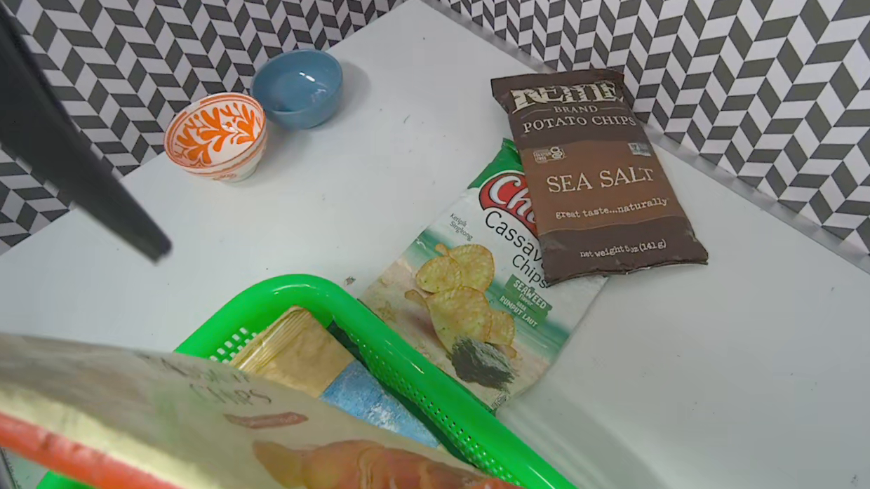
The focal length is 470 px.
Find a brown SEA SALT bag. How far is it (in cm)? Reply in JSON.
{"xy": [592, 175], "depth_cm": 50.7}
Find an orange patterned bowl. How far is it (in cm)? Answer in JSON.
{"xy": [217, 135], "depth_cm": 58.7}
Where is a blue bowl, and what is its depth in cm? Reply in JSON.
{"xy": [298, 88], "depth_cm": 62.5}
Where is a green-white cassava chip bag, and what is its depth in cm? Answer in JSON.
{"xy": [475, 285], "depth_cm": 48.3}
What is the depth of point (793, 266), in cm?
48.4
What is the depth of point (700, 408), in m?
0.42
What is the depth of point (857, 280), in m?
0.47
